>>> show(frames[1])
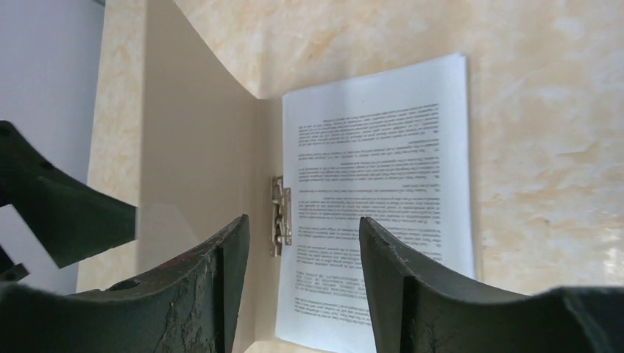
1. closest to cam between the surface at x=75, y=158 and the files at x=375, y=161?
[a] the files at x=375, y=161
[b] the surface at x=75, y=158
a
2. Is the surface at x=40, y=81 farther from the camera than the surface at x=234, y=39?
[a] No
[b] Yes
b
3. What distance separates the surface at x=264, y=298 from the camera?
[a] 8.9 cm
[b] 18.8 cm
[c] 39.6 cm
c
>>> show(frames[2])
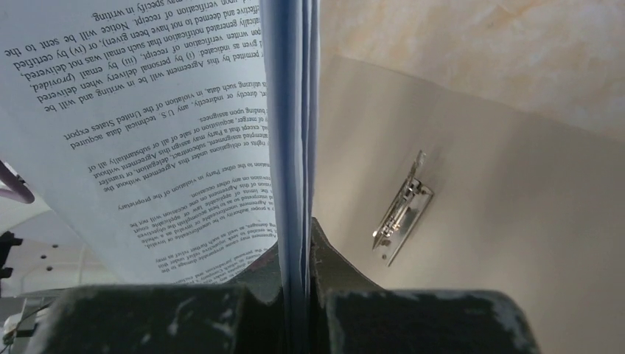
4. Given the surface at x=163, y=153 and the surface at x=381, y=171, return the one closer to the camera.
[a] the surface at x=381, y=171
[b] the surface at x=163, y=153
b
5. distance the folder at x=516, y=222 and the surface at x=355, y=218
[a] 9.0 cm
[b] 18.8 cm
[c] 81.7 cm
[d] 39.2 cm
b
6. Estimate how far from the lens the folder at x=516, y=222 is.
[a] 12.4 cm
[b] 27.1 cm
b
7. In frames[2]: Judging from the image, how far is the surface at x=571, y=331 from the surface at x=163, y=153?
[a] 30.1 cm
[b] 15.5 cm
a
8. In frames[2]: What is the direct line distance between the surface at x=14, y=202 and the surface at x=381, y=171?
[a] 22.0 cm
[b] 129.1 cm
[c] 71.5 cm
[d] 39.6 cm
d
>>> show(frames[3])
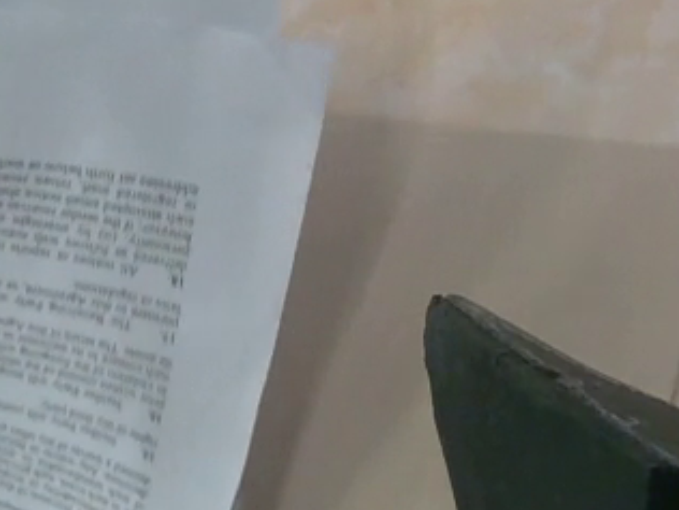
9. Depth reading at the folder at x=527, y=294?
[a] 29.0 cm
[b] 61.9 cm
a
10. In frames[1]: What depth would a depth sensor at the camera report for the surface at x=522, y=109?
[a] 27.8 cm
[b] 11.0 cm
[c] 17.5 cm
a
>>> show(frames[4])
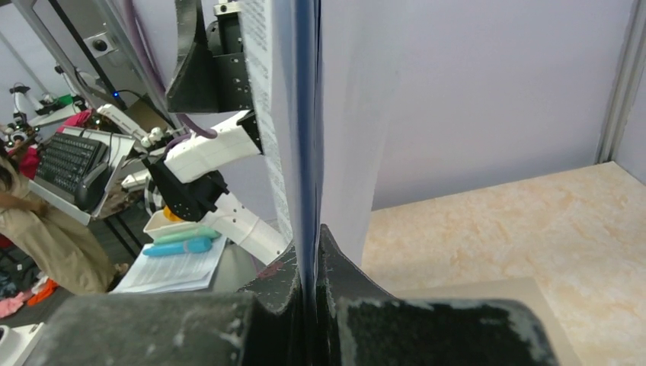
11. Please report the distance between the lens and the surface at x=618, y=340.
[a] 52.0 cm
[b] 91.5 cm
a
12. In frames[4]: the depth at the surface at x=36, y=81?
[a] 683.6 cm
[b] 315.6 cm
b
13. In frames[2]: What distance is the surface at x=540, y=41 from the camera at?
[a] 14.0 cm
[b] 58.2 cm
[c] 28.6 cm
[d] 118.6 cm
c
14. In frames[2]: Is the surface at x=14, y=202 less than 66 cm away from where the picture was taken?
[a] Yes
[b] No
a
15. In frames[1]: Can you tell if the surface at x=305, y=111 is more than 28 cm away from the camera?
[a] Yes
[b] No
a
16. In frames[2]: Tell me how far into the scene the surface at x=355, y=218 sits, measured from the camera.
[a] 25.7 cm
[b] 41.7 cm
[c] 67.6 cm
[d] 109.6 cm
b
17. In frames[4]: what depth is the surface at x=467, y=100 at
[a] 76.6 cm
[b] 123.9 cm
a
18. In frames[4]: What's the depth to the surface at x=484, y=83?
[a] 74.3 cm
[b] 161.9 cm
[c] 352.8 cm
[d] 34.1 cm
a
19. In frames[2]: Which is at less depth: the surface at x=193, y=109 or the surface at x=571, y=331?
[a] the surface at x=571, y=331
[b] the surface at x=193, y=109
b
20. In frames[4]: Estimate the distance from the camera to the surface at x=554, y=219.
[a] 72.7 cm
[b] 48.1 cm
a
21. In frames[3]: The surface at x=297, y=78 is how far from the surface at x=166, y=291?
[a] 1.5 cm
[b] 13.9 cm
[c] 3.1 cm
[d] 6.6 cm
d
